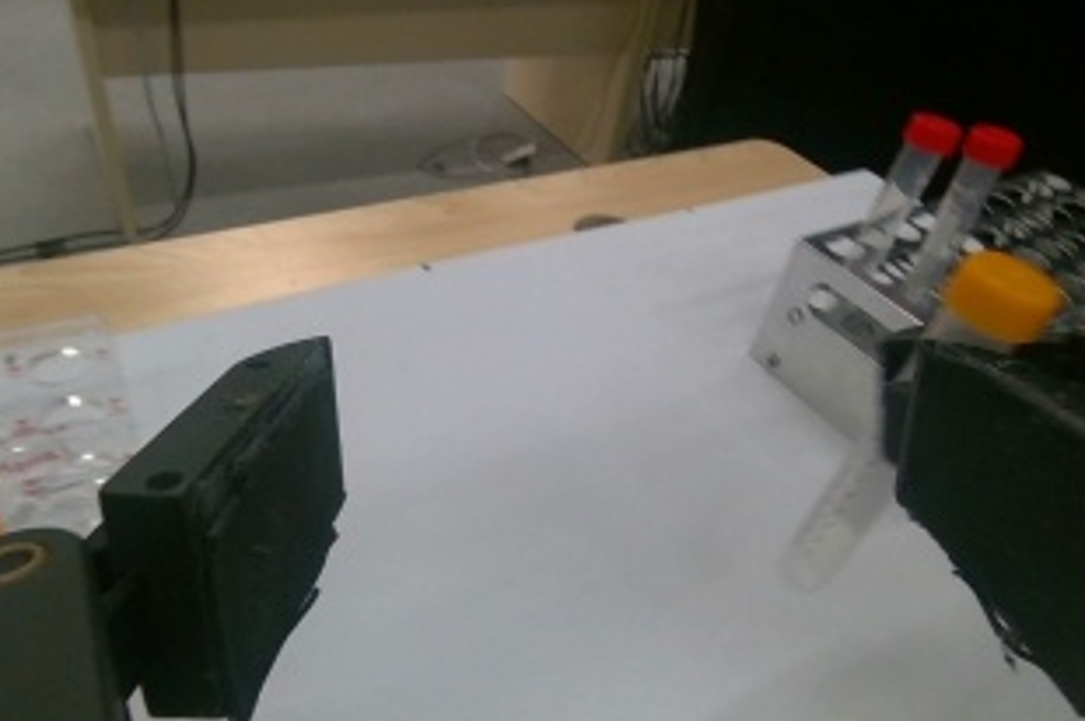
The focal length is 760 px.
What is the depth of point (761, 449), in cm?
35.6
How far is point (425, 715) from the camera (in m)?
0.241
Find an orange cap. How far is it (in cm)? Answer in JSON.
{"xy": [1002, 292], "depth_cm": 15.7}
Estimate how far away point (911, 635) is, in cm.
29.2
